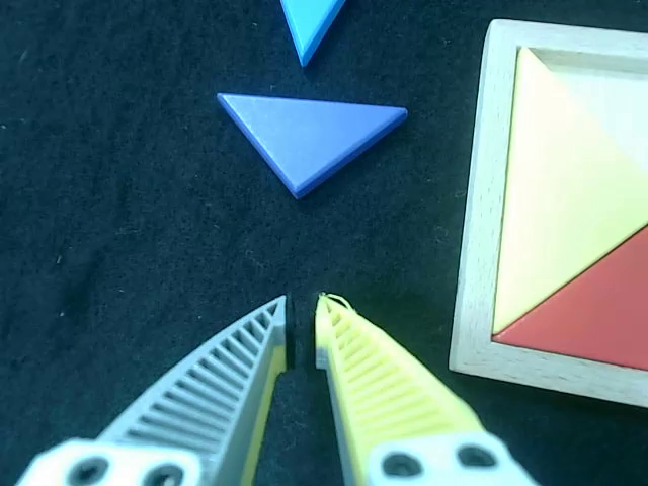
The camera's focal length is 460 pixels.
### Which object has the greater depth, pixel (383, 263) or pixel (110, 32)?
pixel (110, 32)

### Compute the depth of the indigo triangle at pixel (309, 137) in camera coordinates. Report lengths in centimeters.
15.2

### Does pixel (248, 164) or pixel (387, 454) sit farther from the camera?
pixel (248, 164)

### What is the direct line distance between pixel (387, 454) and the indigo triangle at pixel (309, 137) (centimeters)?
10.4

